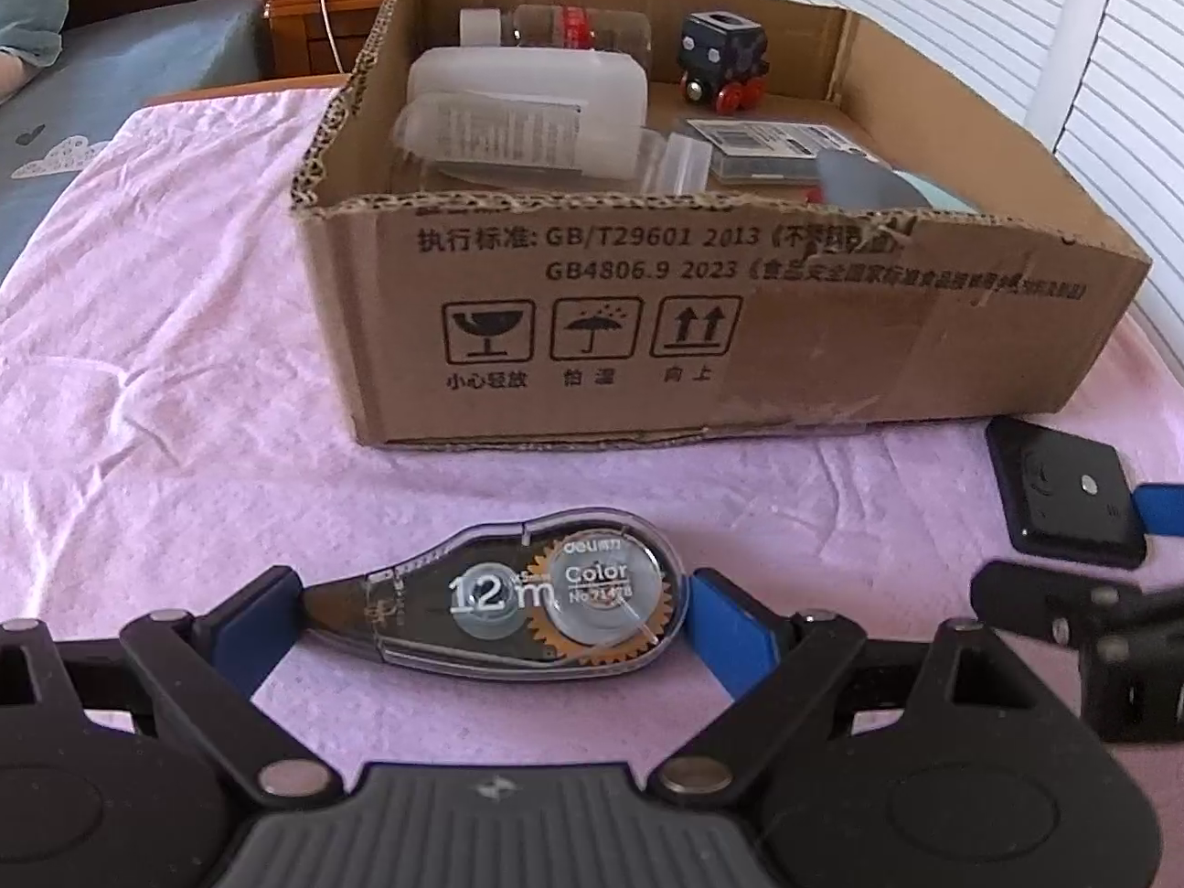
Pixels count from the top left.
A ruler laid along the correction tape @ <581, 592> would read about 78 mm.
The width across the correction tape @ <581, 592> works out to 34 mm.
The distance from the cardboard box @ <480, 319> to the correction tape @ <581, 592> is 61 mm.
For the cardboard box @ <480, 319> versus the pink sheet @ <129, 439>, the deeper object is the pink sheet.
